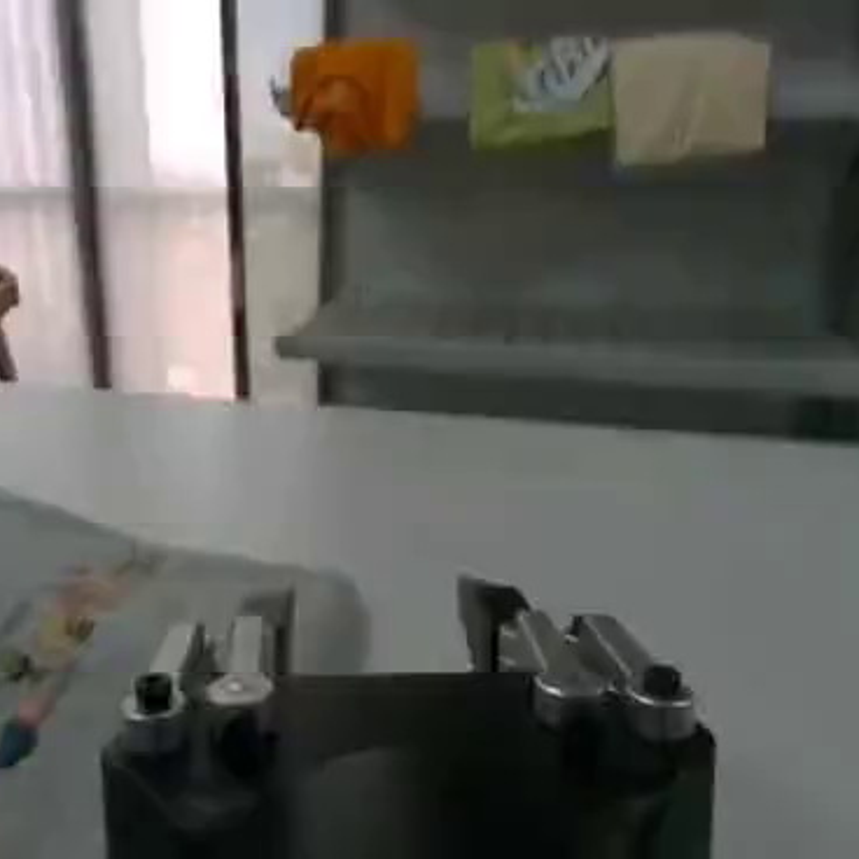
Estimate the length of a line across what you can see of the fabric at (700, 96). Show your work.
Actual size ≈ 18.7 cm
Endpoints: (616, 102), (767, 93)
Apparent size = √((767 - 616)² + (102 - 93)²) = 151 px
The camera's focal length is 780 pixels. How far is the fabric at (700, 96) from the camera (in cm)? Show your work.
Depth = focal length × actual size / apparent size = 780 × 18.7 / 151 = 96.6 cm
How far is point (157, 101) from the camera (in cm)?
178.0
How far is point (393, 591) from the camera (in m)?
0.38
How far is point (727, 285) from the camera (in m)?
1.39
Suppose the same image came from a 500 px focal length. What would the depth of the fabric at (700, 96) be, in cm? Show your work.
Depth = focal length × actual size / apparent size = 500 × 18.7 / 151 = 61.9 cm
